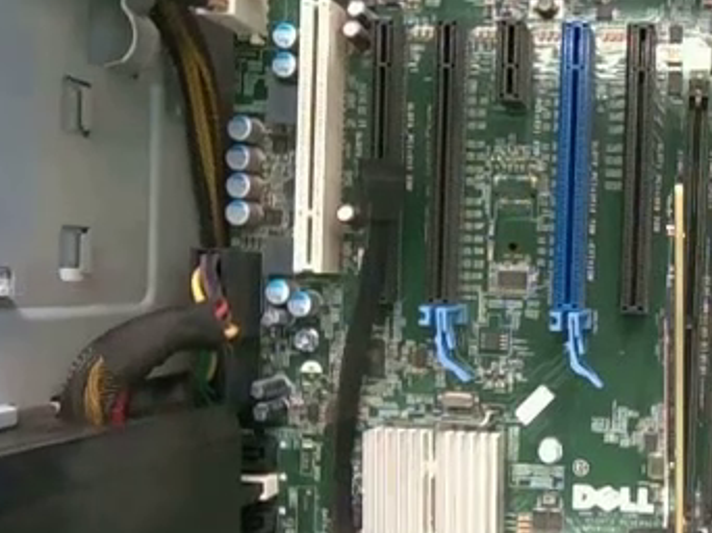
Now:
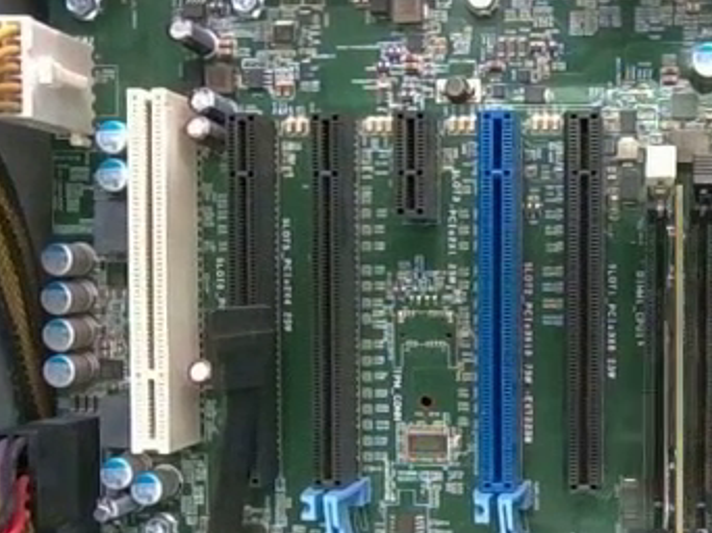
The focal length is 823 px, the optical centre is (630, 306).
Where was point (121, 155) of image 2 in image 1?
[292, 49]
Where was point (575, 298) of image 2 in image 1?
[631, 169]
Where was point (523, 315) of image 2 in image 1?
[590, 181]
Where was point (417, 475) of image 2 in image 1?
[503, 303]
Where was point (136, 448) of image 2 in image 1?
[297, 268]
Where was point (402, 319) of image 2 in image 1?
[497, 182]
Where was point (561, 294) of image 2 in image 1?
[620, 166]
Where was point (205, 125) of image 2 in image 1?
[356, 27]
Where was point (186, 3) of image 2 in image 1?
out of view
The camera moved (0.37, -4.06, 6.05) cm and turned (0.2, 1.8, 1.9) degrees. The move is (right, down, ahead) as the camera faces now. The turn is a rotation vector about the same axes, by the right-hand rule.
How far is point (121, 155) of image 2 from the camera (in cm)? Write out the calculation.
In image 1: (292, 49)
Lens distortion: small
Without the rotation = (292, 49) rotated by (-0.2, -1.8, -1.9) degrees = (253, 61)
Parallax in x = 253 − 121 = 132 px
Pixels from centre = 253 − 630 = -377 px
Depth = (focal length × move right − pixels from centre × move ahead) ÷ parallax = (823 × 0.37 − (-377) × 6.05) ÷ 132 = (304.51 − (-2280.85)) ÷ 132 = 2585.36 ÷ 132 = 19.6 cm
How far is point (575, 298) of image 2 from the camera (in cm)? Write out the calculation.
In image 1: (631, 169)
Lens distortion: small
Without the rotation = (631, 169) rotated by (-0.2, -1.8, -1.9) degrees = (601, 172)
Parallax in y = 172 − 298 = -126 px
Pixels from centre = 172 − 306 = -134 px
Depth = (focal length × move down − pixels from centre × move ahead) ÷ parallax = (823 × (-4.06) − (-134) × 6.05) ÷ (-126) = (-3341.38 − (-810.7)) ÷ (-126) = -2530.68 ÷ (-126) = 20.1 cm
